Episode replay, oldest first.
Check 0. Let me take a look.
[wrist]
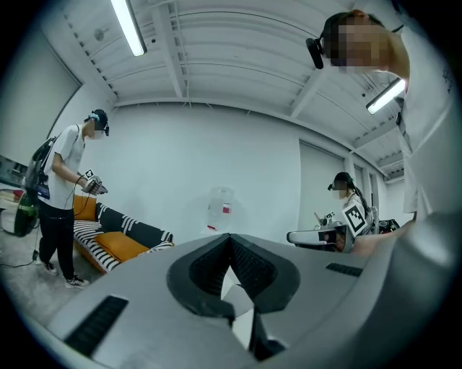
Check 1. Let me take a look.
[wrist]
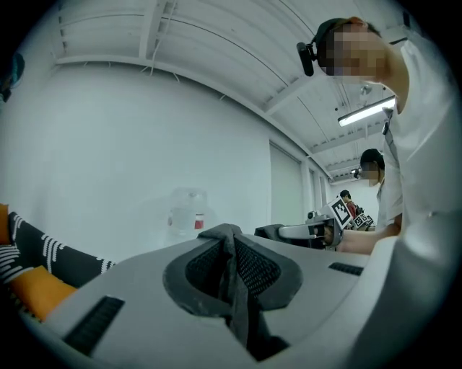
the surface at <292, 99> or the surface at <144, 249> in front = The surface at <144, 249>.
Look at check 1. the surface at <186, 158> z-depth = 0.95 metres.
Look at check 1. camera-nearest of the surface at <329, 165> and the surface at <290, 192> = The surface at <290, 192>.
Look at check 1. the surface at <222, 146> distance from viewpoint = 1.18 metres.
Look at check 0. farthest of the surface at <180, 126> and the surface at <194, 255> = The surface at <180, 126>.
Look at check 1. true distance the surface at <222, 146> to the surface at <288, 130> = 1.37 metres.
